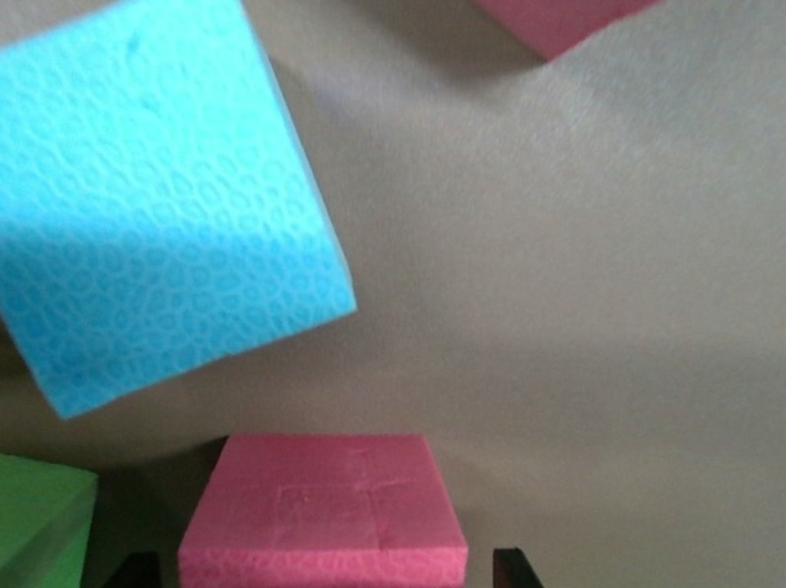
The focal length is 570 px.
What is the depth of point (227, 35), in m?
0.09
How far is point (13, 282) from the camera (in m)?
0.10
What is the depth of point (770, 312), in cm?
17.1
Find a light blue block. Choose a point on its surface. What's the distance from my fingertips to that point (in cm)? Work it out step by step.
Where the fingertips would meet: pixel (328, 558), depth ~ 16.4 cm
Light blue block: pixel (110, 161), depth ~ 9.0 cm
Forward = object depth - fingertip depth = 9.0 - 16.4 = -7.4 cm
Right of the fingertips ~ -3.0 cm
Down from the fingertips ~ -9.1 cm
Straight-line distance = sqrt(forward**2 + right**2 + down**2) = sqrt((-7.4)**2 + (-3.0)**2 + (-9.1)**2) = 12.1 cm
